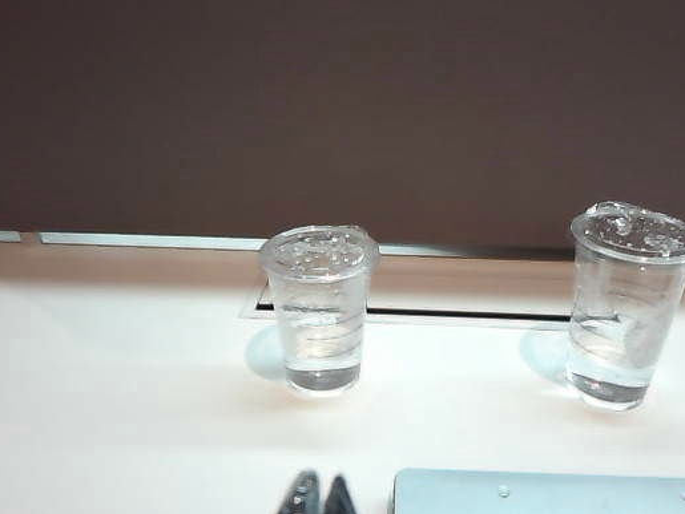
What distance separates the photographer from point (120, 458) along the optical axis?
452 millimetres

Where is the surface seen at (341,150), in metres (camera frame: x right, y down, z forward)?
(-0.001, -0.119, 0.677)

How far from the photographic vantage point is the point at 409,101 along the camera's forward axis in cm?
64.0

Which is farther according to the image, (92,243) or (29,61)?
(92,243)

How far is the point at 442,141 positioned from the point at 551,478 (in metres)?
0.38

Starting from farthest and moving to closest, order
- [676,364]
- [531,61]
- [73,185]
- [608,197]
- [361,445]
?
[73,185] > [608,197] > [531,61] > [676,364] > [361,445]

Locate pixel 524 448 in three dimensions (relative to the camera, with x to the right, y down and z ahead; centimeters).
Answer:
(13.6, 14.3, 44.5)

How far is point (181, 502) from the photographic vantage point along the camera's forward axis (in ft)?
1.36

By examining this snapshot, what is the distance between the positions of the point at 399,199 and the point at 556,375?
10.81 inches

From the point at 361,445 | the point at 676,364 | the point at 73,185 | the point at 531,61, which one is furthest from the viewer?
the point at 73,185

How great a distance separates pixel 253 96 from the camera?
0.66 m

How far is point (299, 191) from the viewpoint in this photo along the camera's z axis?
2.321 feet

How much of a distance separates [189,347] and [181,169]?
0.23 meters

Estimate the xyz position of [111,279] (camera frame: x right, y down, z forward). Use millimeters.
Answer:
(-260, 25, 702)

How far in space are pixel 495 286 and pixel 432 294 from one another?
75 millimetres

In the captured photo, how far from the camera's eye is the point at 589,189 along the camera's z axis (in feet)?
2.18

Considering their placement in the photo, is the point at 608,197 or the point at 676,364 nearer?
the point at 676,364

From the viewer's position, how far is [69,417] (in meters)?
0.49

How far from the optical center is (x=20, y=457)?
0.46 meters

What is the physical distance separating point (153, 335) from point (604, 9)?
21.20 inches

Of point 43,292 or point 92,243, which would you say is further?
point 92,243

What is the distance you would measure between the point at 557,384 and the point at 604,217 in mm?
152

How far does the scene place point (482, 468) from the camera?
1.412 feet
